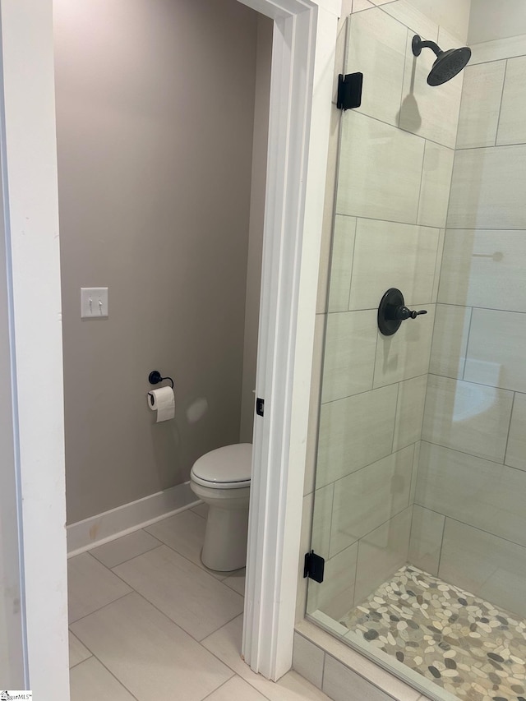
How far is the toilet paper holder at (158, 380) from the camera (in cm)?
256.2
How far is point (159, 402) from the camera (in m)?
2.541
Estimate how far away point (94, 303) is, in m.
2.270
